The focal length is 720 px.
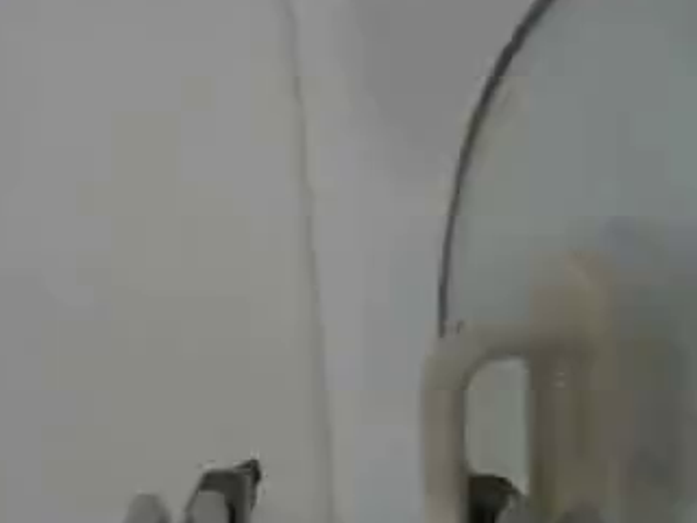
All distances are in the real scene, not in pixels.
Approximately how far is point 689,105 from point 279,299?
0.45 m

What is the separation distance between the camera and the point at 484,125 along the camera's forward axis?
0.895 feet

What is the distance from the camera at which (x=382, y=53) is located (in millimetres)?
384

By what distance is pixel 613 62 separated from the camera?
19.8cm

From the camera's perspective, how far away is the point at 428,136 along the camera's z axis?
1.111ft

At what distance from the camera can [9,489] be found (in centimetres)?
54.9

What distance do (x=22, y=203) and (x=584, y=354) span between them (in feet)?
1.56

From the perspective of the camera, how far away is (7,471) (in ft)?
1.80

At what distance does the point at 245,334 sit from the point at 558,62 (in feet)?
1.37

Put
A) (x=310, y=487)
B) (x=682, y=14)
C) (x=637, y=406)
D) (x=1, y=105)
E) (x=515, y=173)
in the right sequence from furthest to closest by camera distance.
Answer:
(x=310, y=487) → (x=1, y=105) → (x=515, y=173) → (x=637, y=406) → (x=682, y=14)

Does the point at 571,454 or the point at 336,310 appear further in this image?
the point at 336,310

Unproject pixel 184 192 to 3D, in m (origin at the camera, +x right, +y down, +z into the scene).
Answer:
(-0.131, -0.054, 0.569)

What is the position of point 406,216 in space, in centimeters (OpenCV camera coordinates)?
(2.9, -2.2, 37.5)

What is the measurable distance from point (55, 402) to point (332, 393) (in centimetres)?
22.2

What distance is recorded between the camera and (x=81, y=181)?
546 mm

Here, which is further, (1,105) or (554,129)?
(1,105)

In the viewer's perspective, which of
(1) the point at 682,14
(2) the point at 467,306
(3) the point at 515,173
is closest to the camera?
(1) the point at 682,14

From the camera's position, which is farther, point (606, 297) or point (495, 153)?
point (495, 153)

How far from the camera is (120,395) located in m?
0.57

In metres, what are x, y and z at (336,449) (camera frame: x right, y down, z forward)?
(-0.011, 0.159, 0.598)

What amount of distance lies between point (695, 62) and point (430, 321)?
0.21 meters

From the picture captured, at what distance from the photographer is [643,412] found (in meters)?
0.20

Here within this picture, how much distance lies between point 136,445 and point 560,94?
47.1 cm
